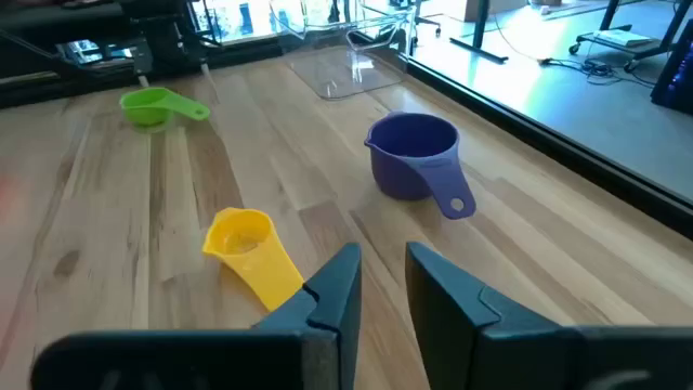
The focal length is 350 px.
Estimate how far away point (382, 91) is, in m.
0.546
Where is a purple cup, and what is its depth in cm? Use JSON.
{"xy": [413, 141], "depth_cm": 36.5}
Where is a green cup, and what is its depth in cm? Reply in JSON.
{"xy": [147, 104], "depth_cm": 50.5}
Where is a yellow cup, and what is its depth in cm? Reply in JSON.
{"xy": [242, 239], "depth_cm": 29.9}
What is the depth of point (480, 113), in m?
0.466
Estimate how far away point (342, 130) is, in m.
0.455
